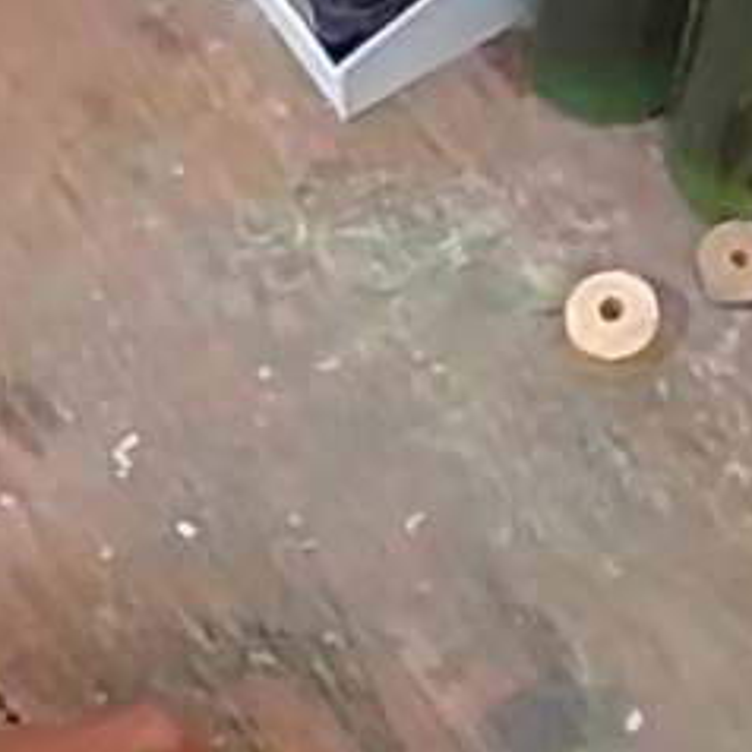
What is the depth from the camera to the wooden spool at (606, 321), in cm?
67.3
